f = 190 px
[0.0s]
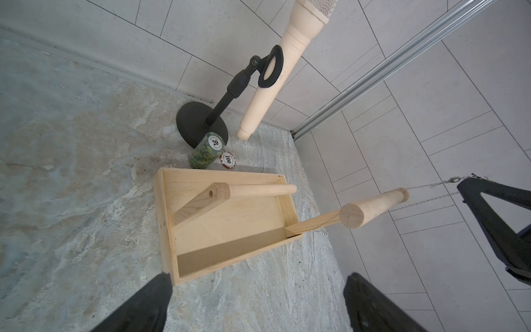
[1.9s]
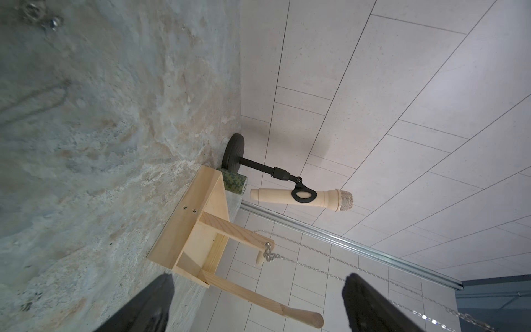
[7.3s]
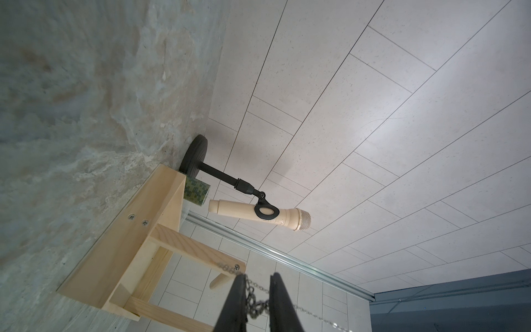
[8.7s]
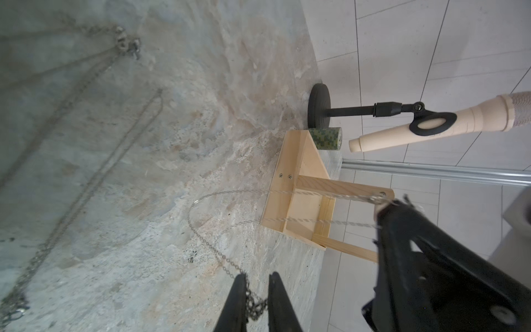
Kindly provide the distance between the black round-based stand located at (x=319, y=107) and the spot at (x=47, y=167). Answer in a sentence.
Measured in 3D, the distance from the black round-based stand located at (x=319, y=107) to the spot at (x=47, y=167) is 37.8cm.
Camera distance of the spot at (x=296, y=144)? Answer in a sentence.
The distance from the camera to the spot at (x=296, y=144) comes out to 28.3cm.
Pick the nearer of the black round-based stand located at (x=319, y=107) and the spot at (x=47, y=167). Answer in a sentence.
Of the two, the black round-based stand located at (x=319, y=107) and the spot at (x=47, y=167), the one nearest the camera is the spot at (x=47, y=167).
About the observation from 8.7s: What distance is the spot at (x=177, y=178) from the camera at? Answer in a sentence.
The spot at (x=177, y=178) has a depth from the camera of 15.1cm.
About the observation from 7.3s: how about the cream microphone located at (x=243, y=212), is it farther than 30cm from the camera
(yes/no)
yes
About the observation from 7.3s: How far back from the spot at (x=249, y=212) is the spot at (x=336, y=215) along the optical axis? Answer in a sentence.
The depth gap between the spot at (x=249, y=212) and the farther spot at (x=336, y=215) is 18.6cm.
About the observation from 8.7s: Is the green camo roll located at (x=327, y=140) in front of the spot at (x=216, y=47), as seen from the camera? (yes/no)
no
